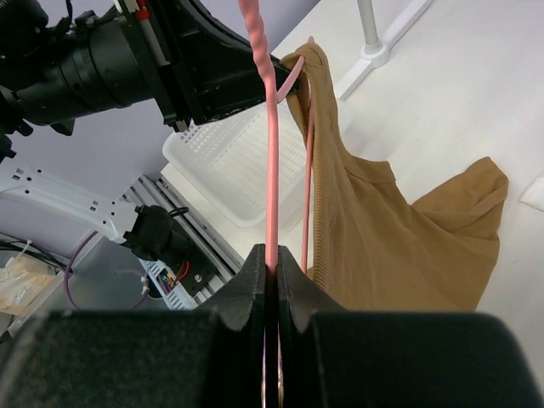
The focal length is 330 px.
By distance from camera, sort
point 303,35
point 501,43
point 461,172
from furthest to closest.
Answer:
point 303,35, point 501,43, point 461,172

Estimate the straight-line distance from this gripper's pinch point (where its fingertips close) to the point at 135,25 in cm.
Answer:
16.0

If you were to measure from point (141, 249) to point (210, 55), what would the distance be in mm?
422

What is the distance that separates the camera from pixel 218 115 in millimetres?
257

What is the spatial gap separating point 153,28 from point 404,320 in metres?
0.226

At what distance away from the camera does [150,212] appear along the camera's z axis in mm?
569

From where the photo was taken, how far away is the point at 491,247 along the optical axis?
432 mm

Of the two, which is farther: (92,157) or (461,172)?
(92,157)

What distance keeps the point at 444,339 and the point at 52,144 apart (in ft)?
2.814

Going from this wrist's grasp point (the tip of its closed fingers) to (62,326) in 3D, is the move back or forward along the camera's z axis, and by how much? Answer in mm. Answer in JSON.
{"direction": "back", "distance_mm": 116}

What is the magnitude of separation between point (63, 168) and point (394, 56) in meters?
0.763

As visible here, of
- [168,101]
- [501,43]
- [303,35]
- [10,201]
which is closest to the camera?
[168,101]

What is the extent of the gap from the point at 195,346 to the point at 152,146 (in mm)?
898

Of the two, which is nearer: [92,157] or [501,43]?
[501,43]

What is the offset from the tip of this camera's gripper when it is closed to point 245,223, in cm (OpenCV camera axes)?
(-4.4, 0.4, 35.7)

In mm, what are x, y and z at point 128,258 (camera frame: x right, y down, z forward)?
(-329, 115, 744)

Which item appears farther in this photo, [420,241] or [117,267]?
[117,267]

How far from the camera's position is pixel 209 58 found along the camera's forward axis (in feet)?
0.746

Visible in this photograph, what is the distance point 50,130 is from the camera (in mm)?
698

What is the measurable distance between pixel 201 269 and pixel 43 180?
0.294 metres

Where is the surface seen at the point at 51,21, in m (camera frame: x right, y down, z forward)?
(-0.411, -0.341, 0.604)

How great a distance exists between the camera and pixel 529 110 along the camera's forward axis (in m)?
0.501

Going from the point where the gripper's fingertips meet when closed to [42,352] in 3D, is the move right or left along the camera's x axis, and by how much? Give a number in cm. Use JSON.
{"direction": "left", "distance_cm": 2.1}

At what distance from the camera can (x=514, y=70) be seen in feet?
1.782

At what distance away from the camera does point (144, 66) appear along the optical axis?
8.39 inches

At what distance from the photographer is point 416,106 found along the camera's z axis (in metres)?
0.595

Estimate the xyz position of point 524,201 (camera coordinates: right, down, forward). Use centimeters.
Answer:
(33.5, -0.8, 44.4)
